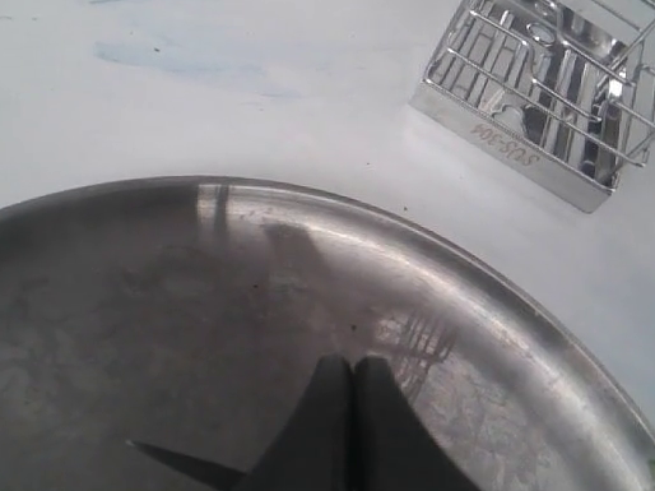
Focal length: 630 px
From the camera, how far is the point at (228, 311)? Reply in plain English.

The point at (228, 311) has a depth from the camera of 0.19 m.

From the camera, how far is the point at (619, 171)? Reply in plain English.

The point at (619, 171) has a depth from the camera of 0.28 m.

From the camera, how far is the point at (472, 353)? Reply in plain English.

The point at (472, 353) has a depth from the camera of 0.21 m.

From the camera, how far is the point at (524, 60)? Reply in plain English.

The point at (524, 60) has a depth from the camera of 0.34 m.

